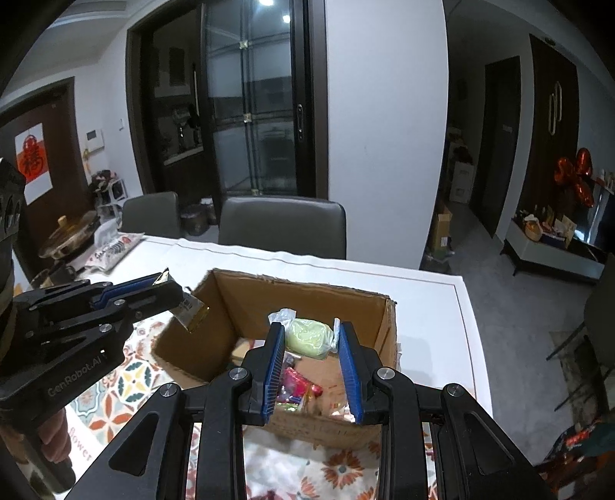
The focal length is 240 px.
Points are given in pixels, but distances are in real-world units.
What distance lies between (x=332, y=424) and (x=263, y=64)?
153.1 centimetres

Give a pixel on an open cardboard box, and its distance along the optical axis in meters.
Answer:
(388, 327), 0.231 meters

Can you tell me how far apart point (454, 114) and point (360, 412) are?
414.1cm

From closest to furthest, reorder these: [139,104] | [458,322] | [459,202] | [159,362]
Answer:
[159,362] < [458,322] < [139,104] < [459,202]

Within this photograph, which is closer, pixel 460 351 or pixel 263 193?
pixel 460 351

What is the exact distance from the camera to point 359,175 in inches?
45.65

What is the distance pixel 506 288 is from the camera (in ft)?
4.671

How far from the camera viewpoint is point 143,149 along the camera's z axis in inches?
54.86

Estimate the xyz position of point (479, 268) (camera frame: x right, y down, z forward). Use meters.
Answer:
(1.441, 0.027, 1.653)

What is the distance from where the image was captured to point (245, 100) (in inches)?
44.20

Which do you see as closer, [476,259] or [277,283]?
[277,283]

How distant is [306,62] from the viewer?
903 mm

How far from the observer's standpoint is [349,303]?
26.7 centimetres

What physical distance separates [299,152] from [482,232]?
221.8cm

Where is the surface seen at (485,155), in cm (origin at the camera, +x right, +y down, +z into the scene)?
(220.9, -138.3, 216.5)

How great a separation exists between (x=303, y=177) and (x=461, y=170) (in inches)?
99.96

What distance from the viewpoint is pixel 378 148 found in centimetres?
104.4

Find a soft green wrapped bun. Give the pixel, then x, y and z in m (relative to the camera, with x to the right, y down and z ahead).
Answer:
(309, 338), at (-0.001, 0.036, 0.114)

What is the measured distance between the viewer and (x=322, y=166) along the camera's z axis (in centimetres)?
118.2
